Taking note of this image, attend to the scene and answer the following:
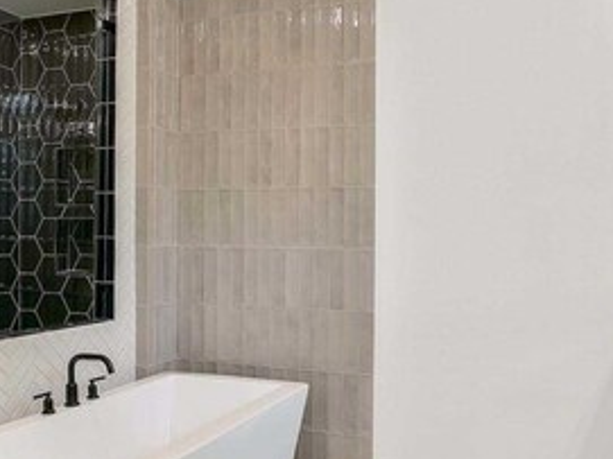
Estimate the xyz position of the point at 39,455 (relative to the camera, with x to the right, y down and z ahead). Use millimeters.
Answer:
(-918, 791, 2216)

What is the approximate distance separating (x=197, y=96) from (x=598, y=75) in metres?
1.87

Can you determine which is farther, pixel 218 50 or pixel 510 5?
pixel 218 50

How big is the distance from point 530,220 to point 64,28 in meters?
2.11

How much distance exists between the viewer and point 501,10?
280cm

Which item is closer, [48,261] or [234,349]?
[48,261]

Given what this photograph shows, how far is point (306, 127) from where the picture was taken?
10.1ft

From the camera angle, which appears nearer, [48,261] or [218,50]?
[48,261]

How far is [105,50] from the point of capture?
9.89 feet

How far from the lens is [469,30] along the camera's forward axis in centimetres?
285

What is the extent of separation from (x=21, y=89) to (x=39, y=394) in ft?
3.91

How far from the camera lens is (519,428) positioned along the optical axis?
2677 mm

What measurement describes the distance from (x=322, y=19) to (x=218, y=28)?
550 mm

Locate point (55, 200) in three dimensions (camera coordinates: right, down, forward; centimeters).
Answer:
(-102, -11, 273)

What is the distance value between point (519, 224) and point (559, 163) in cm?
30

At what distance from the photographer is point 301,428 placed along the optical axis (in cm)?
304

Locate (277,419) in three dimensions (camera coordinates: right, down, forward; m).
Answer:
(-0.11, 0.75, 2.47)

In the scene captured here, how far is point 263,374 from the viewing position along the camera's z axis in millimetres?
3121

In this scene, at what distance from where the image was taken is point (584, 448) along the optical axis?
257cm

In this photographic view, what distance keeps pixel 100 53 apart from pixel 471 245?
1.86 meters

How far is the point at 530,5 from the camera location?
2.76 m
